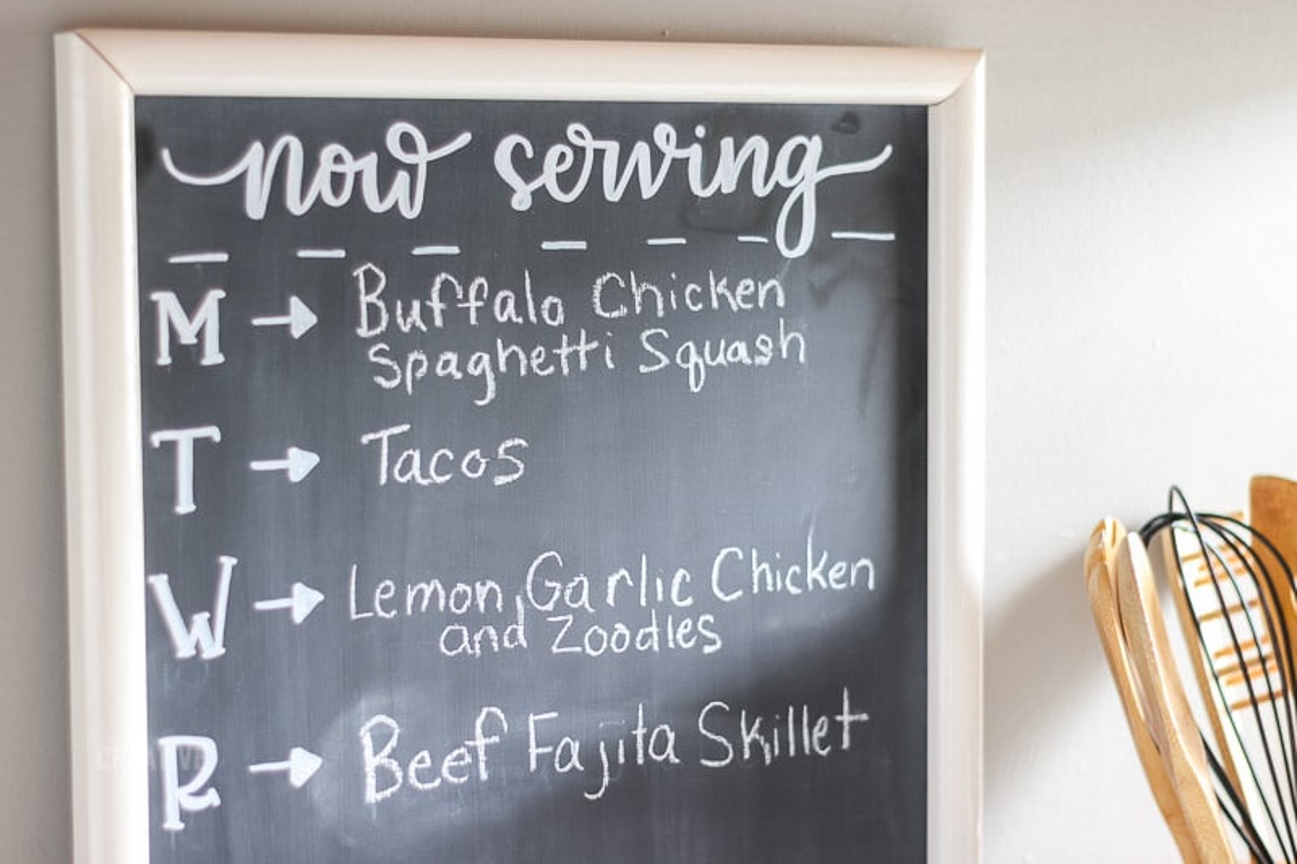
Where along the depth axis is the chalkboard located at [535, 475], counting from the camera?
929 mm

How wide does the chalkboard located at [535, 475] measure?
380 mm

